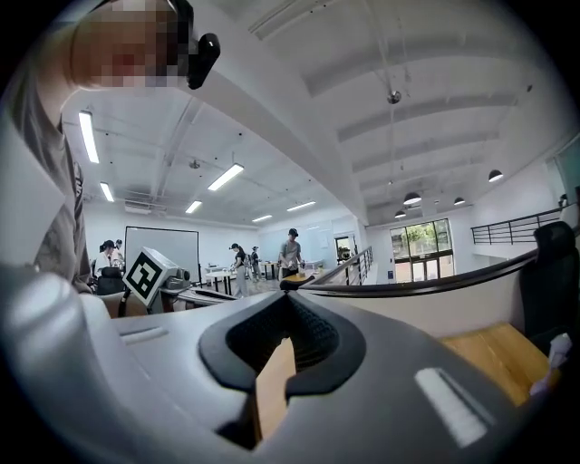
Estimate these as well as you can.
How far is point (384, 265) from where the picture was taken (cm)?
Roughly 621.9cm from the viewpoint.
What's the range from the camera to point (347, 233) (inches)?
Depth: 216.9in.
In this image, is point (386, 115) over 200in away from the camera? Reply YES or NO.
NO
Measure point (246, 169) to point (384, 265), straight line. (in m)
7.731m
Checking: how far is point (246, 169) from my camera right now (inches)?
Somewhere near 153.1in.
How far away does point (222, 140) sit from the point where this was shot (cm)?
The depth is 259.1cm.
